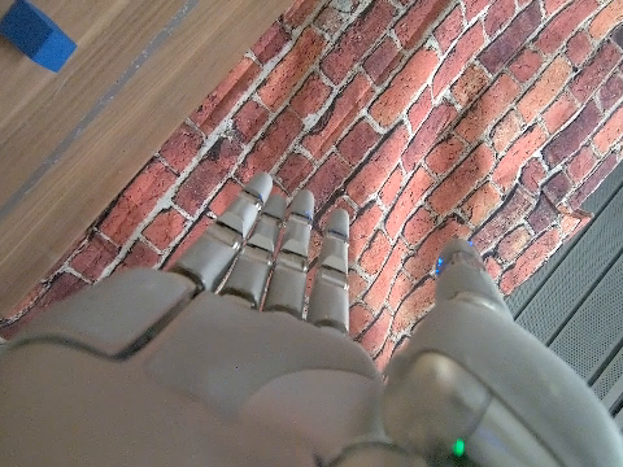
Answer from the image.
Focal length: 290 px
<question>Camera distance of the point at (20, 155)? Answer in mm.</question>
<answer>I'd say 283 millimeters.</answer>
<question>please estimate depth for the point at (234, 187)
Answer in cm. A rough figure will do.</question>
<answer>Somewhere near 67 centimeters.</answer>
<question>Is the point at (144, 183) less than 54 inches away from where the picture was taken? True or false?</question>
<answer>true</answer>
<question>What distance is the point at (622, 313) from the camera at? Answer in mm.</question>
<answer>Maybe 1196 millimeters.</answer>
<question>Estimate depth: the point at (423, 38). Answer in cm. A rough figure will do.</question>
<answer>63 centimeters or so.</answer>
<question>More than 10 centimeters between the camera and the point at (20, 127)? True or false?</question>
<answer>true</answer>
